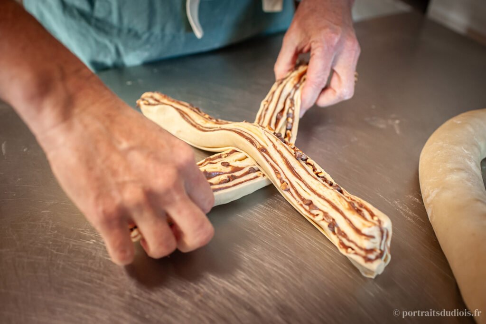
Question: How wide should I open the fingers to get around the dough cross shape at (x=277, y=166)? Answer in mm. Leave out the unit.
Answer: 187

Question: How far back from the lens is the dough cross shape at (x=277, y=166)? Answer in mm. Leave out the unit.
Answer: 440

